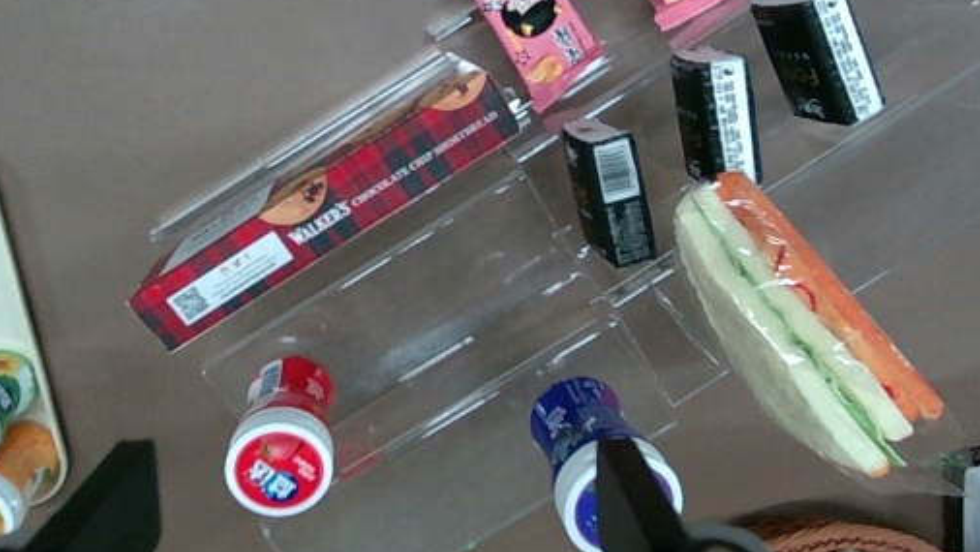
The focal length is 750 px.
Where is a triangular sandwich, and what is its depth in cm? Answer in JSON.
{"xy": [802, 322], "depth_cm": 34.0}
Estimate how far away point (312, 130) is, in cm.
51.2
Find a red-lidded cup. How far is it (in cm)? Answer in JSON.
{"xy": [279, 434], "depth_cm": 37.5}
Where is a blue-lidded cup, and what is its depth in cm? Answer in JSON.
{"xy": [581, 442], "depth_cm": 34.8}
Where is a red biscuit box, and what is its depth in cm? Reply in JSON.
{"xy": [324, 223], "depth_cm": 41.5}
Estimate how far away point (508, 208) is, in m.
0.52
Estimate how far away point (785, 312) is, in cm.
34.3
